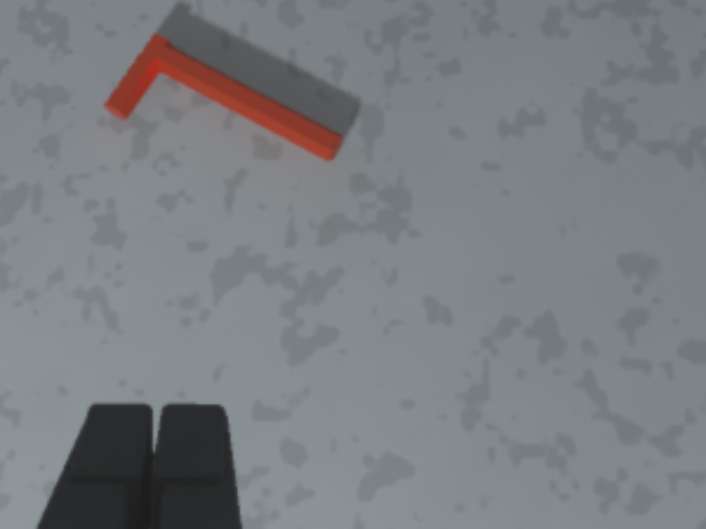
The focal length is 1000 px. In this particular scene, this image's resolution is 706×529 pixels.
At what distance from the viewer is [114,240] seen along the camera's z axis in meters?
0.264

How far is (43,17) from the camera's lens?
282mm

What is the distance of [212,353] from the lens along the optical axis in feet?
0.838

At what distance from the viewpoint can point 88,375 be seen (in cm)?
25.5

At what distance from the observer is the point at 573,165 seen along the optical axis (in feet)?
0.875

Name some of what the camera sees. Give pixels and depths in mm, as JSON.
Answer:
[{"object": "hex key", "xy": [220, 92], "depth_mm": 267}]
